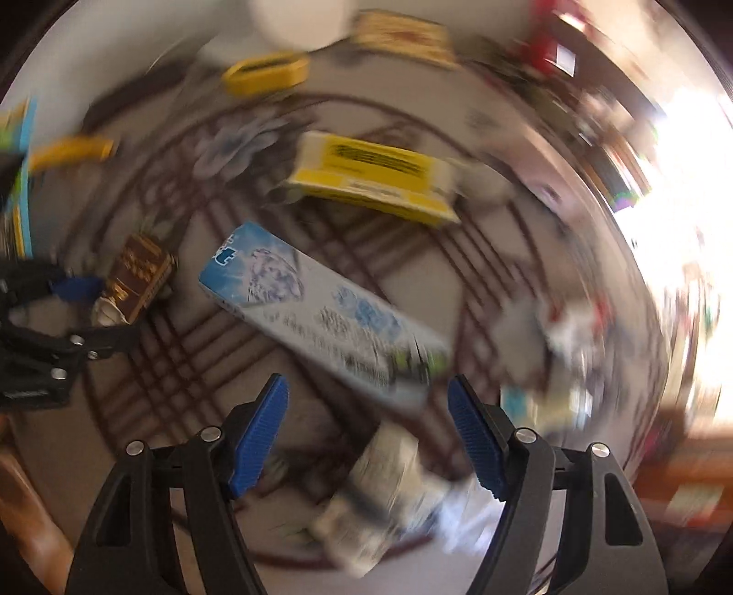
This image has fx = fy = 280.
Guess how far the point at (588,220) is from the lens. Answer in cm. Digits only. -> 23.8
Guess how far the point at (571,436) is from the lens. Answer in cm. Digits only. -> 20.1
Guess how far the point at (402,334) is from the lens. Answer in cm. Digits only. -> 14.9
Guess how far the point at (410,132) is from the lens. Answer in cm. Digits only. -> 23.9
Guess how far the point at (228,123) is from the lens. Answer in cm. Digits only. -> 20.3
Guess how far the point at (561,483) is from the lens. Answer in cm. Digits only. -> 5.6
